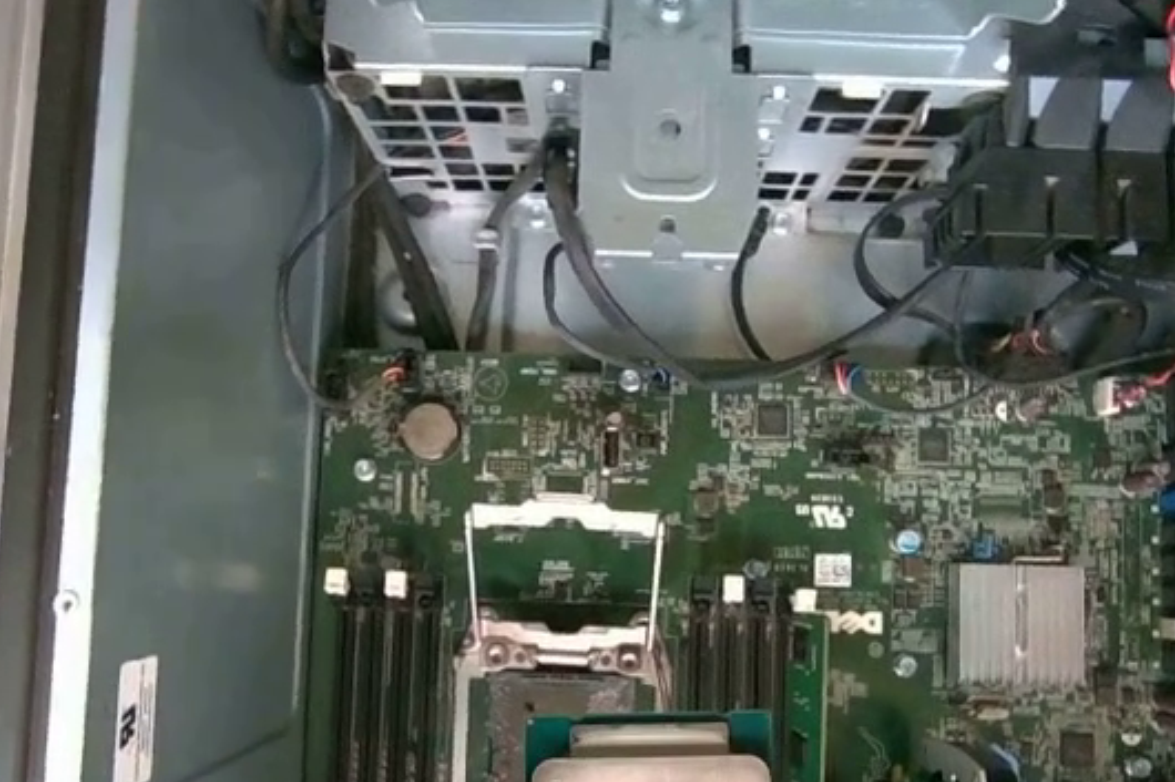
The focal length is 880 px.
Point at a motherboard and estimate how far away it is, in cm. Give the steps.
Pixel: (555, 537)
Edge pixels: (312, 633), (1163, 664)
Size in the image = sqrt((1163 - 312)**2 + (664 - 633)**2) = 852 px
Real size ~ 30.2 cm
Distance = focal length * real size / size in the image = 880 * 30.2 / 852 = 31.2 cm
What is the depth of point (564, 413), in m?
0.32
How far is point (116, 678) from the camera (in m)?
0.20
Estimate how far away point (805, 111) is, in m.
0.26
